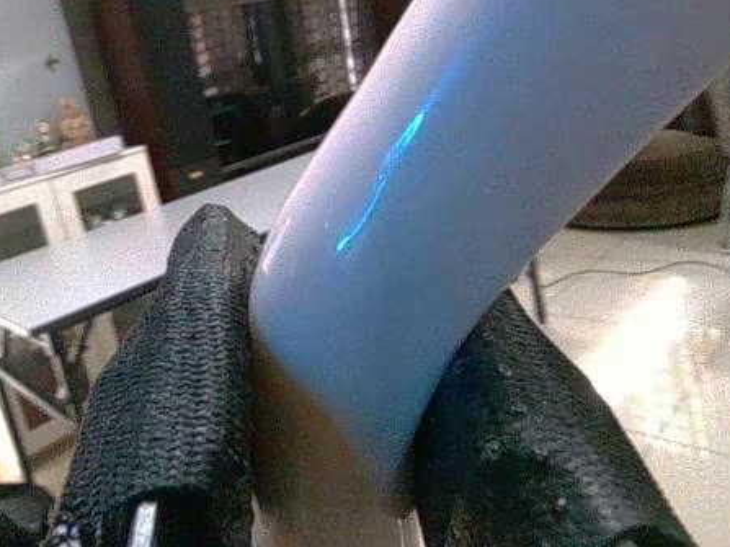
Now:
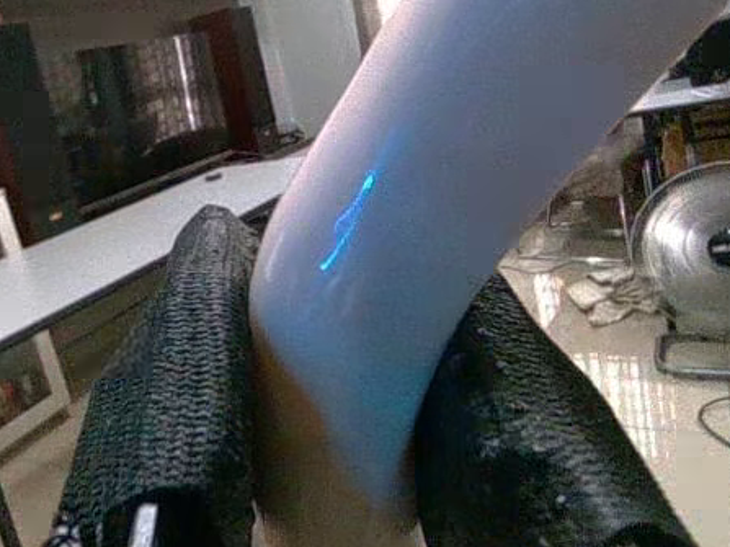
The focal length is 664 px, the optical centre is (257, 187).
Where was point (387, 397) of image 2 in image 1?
moved
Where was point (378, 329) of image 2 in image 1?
moved
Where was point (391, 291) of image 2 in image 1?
moved
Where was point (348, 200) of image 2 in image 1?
moved
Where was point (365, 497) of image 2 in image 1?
moved
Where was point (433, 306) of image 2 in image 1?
on the gripper
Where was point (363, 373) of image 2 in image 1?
moved
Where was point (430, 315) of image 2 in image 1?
on the gripper
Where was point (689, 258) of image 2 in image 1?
out of view
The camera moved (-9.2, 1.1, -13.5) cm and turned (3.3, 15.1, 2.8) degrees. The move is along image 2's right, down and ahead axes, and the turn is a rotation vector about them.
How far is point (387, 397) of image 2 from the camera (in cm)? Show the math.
Match in image 1: it moved, so can't triangulate
Estimated depth ~ 6.7 cm
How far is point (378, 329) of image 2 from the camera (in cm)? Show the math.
Match in image 1: it moved, so can't triangulate
Estimated depth ~ 6.5 cm
